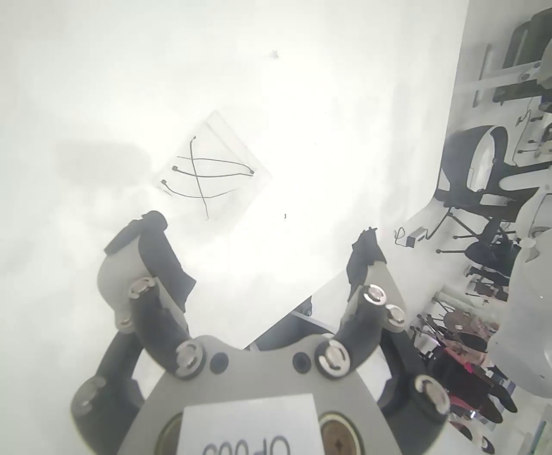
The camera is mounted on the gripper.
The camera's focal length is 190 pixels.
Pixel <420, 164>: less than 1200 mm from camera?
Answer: Yep
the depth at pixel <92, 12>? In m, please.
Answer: It's about 0.156 m away.
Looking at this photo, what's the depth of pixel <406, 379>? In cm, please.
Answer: Around 6.9 cm.
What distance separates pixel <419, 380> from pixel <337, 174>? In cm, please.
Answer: Looks like 32.5 cm.
